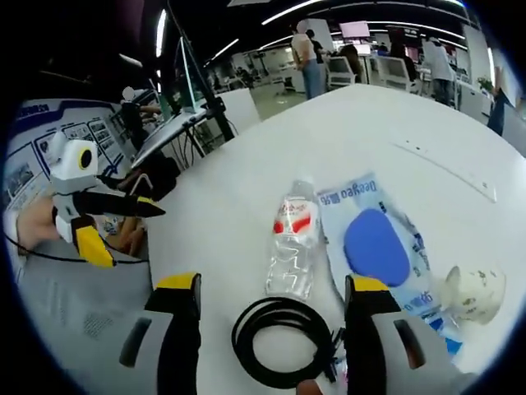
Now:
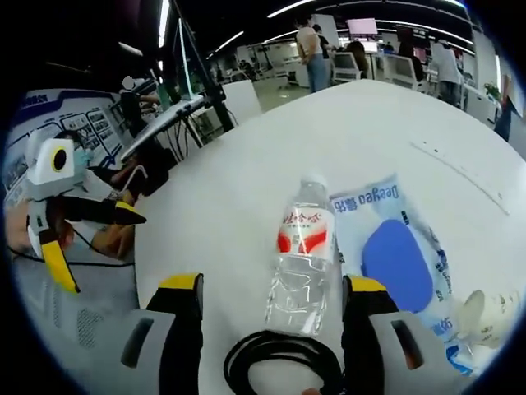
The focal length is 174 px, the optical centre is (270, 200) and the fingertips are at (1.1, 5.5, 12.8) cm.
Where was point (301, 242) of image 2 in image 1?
[290, 225]
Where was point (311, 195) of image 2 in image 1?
[301, 192]
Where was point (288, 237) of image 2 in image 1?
[281, 222]
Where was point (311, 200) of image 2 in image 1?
[300, 195]
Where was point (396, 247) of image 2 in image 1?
[374, 231]
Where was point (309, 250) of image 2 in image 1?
[297, 230]
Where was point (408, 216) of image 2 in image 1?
[385, 206]
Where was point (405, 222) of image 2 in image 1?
[383, 211]
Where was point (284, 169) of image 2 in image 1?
[279, 173]
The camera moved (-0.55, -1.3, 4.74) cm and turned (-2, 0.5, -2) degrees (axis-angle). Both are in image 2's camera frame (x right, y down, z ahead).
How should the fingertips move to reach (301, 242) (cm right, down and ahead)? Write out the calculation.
In image 1: (290, 225)
Lens distortion: small
Corrected for the turn = (290, 225) rotated by (2, -0.5, 2) degrees = (288, 219)
Parallax in y = 219 - 242 = -23 px
Pixels from centre = 219 - 200 = 19 px
Depth = (focal length * move down - pixels from centre * move ahead) / parallax = (174 * (-1.3) - 19 * 4.74) / (-23) = (-226.2 - 90.06) / (-23) = -316.26 / (-23) = 13.8 cm
Right of the camera = (x - centre x) * depth / focal length = (301 - 270) * 13.8 / 174 = 2.5 cm
Down from the camera = (y - centre y) * depth / focal length = (242 - 200) * 13.8 / 174 = 3.3 cm
From the fingertips = (right, down, depth) - fingertips = (2.5, 3.3, 13.8) - (1.1, 5.5, 12.8) = (1.4, -2.2, 1.0) cm
Is that point where the fingertips would close? no
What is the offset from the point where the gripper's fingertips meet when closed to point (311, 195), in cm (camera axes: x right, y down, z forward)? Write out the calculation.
In image 1: (301, 192)
Lens distortion: too large to triangulate
Estimated depth ~ 17.7 cm
Right of the camera = (x - centre x) * depth / focal length = (311 - 270) * 17.7 / 174 = 4.2 cm
Down from the camera = (y - centre y) * depth / focal length = (195 - 200) * 17.7 / 174 = -0.5 cm
From the fingertips = (right, down, depth) - fingertips = (4.2, -0.5, 17.7) - (1.1, 5.5, 12.8) = (3.1, -6.0, 4.9) cm
Is that point where the fingertips would close? no
